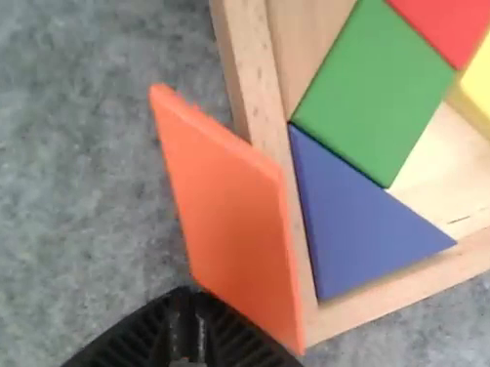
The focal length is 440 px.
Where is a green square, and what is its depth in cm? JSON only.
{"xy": [370, 101], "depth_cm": 11.3}
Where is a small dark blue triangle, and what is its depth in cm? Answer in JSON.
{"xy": [363, 234], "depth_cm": 12.4}
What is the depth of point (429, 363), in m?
0.161
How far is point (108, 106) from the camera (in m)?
0.100
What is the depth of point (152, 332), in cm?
10.6
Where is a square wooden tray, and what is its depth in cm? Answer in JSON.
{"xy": [457, 180], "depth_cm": 13.9}
